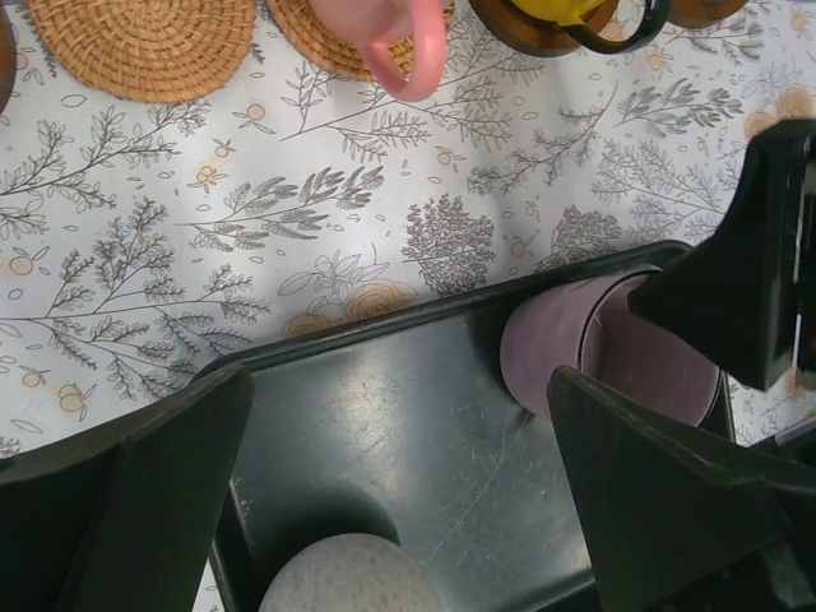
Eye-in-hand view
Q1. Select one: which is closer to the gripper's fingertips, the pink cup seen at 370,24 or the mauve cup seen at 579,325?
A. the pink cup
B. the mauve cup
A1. B

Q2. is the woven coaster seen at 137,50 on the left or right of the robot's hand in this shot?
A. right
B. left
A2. B

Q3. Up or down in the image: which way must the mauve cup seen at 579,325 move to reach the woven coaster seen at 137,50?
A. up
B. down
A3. A

